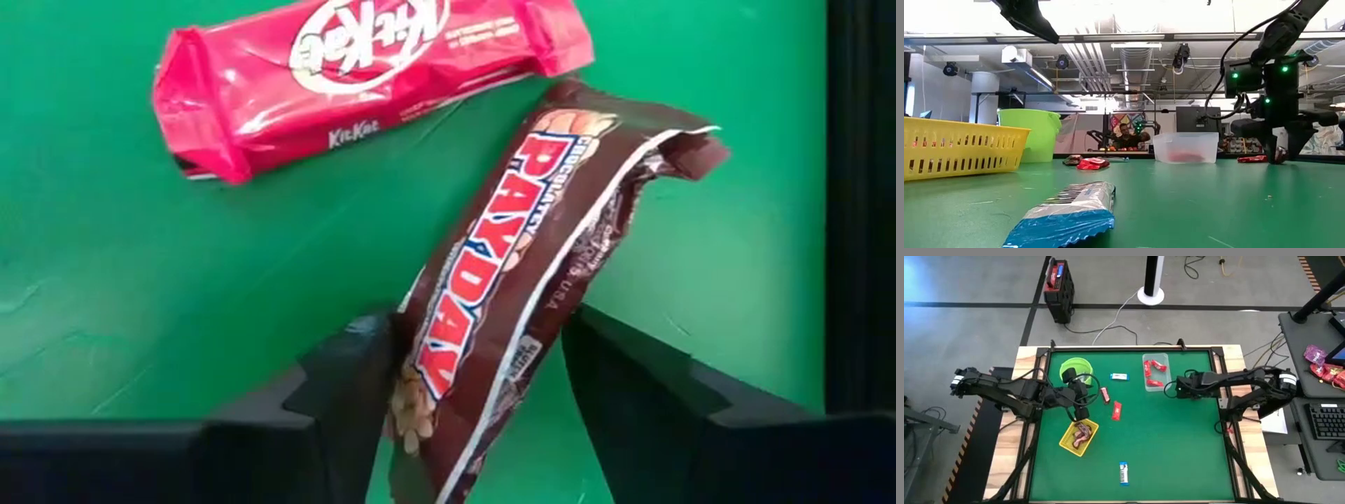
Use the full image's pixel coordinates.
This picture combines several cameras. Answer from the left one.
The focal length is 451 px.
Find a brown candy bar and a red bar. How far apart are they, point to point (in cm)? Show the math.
Brown candy bar: at (540, 240), depth ≈ 8.1 cm
Red bar: at (371, 64), depth ≈ 8.8 cm
Difference in the image plane ≈ 4.7 cm
Depth difference = 8.8 - 8.1 = 0.7 cm
Straight-line distance = √(difference in the image plane² + depth difference²) = √(4.7² + 0.7²) = 4.8 cm
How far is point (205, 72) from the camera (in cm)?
8.7
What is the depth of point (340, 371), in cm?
6.9
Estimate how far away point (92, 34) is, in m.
0.097
